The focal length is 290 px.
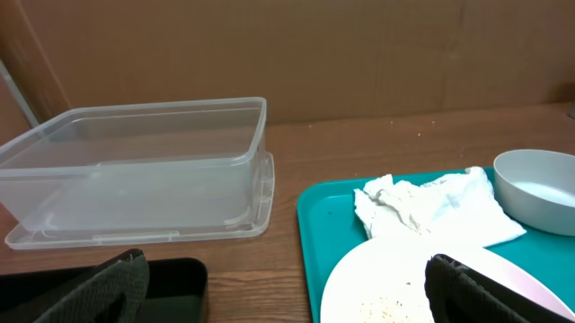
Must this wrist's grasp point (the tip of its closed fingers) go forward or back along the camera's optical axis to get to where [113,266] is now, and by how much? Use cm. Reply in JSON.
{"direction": "back", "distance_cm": 1.8}

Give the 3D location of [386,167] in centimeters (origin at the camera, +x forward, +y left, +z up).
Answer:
(44.4, -14.9, -0.7)

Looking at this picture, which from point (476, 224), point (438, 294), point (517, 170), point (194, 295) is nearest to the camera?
point (438, 294)

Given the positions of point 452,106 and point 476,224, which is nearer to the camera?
point 476,224

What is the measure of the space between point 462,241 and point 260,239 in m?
0.211

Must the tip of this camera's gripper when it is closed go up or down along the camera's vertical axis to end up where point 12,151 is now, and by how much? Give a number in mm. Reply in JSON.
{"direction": "up", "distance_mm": 47}

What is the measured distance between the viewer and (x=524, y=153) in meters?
0.363

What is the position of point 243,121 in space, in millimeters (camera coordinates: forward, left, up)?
(449, 71, 63)

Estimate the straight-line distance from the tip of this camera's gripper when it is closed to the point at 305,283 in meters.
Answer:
0.200

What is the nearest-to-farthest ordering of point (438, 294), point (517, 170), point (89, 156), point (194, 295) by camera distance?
point (438, 294)
point (194, 295)
point (517, 170)
point (89, 156)

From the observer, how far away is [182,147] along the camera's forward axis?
0.479m

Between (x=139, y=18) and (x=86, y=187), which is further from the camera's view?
(x=139, y=18)

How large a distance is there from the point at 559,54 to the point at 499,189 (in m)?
0.441

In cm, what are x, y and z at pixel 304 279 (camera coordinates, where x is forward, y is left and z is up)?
(28.2, -1.5, -11.3)

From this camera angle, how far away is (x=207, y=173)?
0.965 feet

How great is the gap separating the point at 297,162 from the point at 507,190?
27.6 cm

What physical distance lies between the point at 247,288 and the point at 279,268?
0.122 ft

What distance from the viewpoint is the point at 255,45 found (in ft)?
1.770

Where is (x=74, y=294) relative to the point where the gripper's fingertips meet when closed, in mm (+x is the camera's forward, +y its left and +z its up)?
(-31, 47, 4)

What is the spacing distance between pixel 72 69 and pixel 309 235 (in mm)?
562

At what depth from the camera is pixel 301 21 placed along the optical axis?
1.701ft

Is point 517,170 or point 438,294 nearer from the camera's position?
point 438,294

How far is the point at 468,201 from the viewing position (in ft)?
1.055

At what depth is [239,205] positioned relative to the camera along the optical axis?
0.327 meters

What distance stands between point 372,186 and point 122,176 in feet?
0.936

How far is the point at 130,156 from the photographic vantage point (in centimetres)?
48.8

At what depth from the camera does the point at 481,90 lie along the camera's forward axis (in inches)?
23.26
